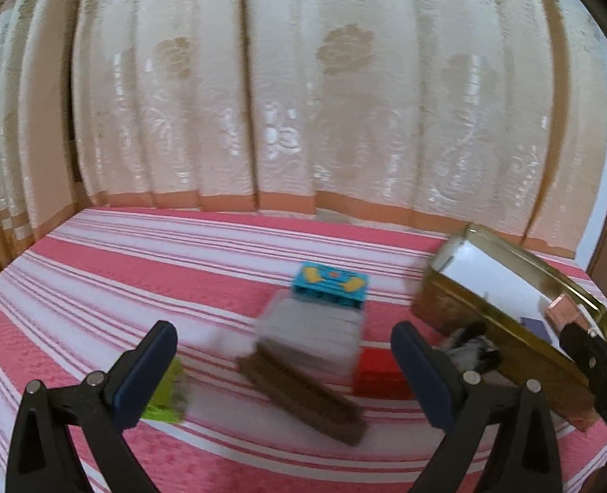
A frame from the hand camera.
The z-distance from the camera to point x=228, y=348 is 7 inches.
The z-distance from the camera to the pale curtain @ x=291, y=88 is 11 inches.
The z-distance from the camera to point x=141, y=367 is 3 inches.
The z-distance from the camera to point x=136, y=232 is 13 inches.
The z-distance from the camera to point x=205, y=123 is 13 inches.
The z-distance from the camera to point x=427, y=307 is 9 inches.
